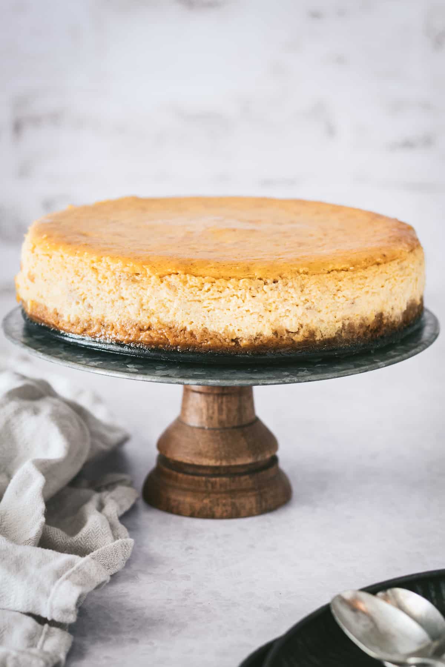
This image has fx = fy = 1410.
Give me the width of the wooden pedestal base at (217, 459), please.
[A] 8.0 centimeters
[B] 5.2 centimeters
[A]
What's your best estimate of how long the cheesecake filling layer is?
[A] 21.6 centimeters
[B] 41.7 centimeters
[A]
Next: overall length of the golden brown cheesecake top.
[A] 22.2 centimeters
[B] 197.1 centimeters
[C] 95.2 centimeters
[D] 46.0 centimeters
[A]
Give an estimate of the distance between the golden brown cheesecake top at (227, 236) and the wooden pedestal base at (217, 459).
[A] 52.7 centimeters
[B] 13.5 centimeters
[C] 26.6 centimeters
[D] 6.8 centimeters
[B]
